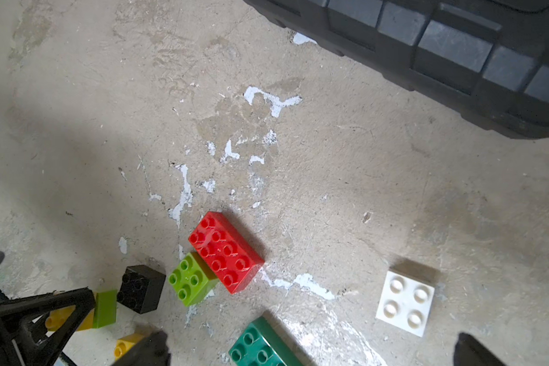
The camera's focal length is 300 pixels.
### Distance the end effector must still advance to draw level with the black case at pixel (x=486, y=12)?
The remaining forward travel before the fingers are even with the black case at pixel (x=486, y=12) is 117 millimeters.

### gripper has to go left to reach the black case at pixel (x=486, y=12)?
Nope.

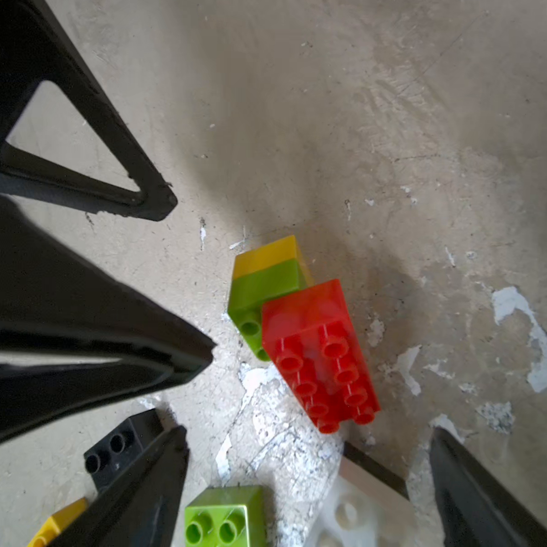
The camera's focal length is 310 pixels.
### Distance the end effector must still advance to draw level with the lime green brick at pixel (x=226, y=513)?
The remaining forward travel before the fingers are even with the lime green brick at pixel (x=226, y=513) is 15 millimeters.

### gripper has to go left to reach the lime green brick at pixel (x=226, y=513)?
Yep.

